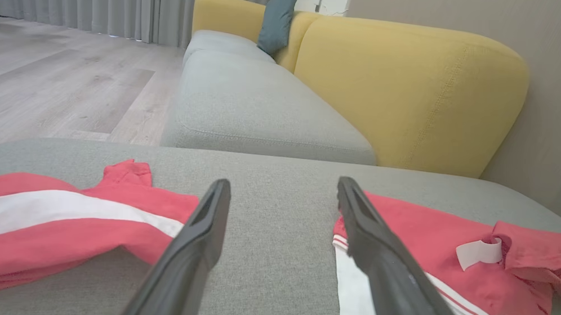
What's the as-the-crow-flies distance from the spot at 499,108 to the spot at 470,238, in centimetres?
53.3 cm
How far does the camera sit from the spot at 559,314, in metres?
0.285 m
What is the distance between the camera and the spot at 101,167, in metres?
0.350 m
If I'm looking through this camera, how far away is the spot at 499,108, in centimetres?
68.8 cm
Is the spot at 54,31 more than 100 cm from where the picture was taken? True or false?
true
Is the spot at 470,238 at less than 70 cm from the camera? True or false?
true
